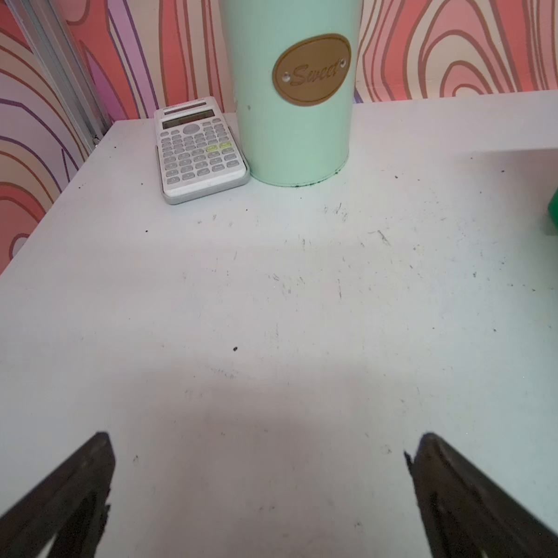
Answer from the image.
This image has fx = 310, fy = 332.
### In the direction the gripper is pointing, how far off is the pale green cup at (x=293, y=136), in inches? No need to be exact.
I'd say 8 inches.

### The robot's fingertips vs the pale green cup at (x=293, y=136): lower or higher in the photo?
The robot's fingertips are lower in the photo.

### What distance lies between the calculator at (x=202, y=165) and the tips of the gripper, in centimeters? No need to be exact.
Estimated at 25 centimeters.

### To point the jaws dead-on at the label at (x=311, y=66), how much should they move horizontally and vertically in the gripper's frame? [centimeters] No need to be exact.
Shift 3 centimeters right and 11 centimeters up.

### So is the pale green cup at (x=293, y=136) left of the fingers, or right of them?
I'd say right.

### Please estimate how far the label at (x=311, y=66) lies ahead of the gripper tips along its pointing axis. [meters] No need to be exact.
About 0.19 meters, forward only.

